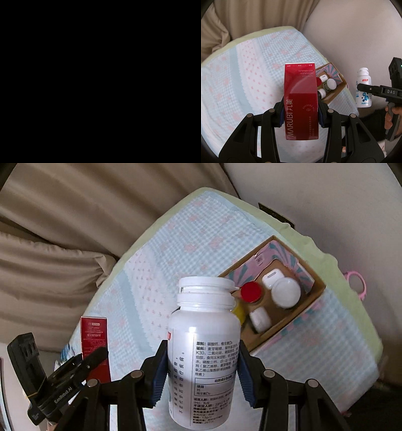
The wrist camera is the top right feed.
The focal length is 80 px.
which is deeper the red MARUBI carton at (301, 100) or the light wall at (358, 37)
The light wall.
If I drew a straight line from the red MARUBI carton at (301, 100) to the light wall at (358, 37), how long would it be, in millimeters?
It's about 636 mm.
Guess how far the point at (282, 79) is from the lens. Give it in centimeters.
About 43.7 cm.
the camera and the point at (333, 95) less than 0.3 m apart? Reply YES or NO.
NO.
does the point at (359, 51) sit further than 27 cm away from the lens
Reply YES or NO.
YES.
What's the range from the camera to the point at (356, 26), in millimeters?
It's 358 mm away.
